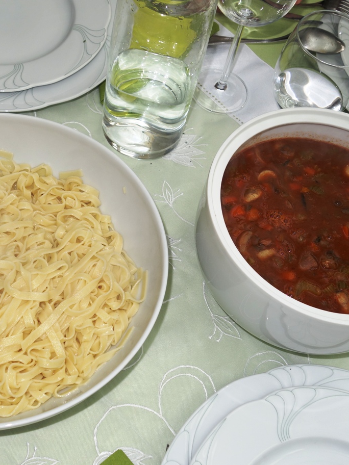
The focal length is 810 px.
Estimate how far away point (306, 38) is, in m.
0.926
